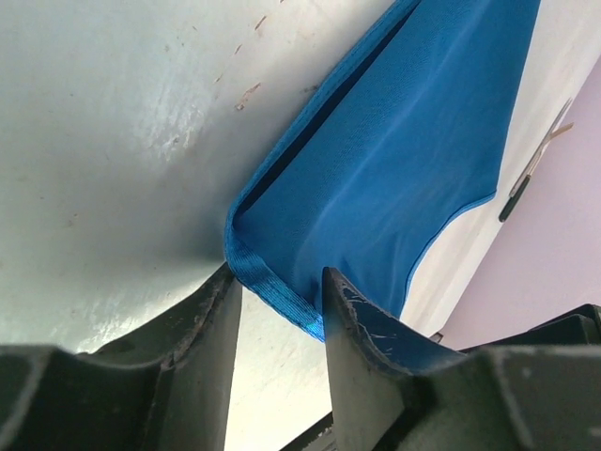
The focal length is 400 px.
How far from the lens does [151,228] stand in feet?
0.379

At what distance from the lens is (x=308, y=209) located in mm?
158

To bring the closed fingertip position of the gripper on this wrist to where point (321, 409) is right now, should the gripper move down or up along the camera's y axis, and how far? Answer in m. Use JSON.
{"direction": "down", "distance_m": 0.154}

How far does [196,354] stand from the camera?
0.072m

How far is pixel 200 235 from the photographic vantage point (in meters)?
0.133

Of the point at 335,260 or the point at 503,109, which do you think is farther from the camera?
the point at 503,109

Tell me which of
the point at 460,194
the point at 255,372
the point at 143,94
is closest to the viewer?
the point at 143,94

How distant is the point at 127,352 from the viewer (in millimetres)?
71

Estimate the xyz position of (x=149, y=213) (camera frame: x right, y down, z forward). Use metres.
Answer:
(-0.043, -0.003, 0.113)

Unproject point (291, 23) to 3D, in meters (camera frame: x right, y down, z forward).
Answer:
(-0.003, -0.061, 0.121)

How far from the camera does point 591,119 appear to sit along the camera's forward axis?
2.400 ft

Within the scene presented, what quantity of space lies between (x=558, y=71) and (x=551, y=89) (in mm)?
26

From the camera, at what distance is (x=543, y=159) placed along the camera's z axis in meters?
0.766

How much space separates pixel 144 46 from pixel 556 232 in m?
0.833

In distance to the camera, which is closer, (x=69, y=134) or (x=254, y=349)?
(x=69, y=134)

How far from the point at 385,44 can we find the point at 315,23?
4.2 cm

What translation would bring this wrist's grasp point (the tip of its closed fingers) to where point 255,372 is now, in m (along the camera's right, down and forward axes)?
(-0.018, 0.063, 0.073)

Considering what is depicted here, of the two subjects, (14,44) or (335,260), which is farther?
(335,260)

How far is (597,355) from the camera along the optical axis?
0.035 metres

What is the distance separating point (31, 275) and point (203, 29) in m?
0.073

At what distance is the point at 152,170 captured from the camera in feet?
0.350

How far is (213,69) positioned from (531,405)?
0.102 m

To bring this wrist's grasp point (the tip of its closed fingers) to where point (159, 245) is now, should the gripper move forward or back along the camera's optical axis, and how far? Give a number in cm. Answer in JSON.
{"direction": "back", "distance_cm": 2.8}

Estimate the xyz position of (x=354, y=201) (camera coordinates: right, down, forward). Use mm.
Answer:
(25, -11, 190)

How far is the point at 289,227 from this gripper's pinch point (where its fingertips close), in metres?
0.019

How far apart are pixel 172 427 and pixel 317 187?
0.370 feet

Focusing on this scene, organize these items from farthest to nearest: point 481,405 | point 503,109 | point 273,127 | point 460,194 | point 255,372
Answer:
point 460,194
point 503,109
point 255,372
point 273,127
point 481,405
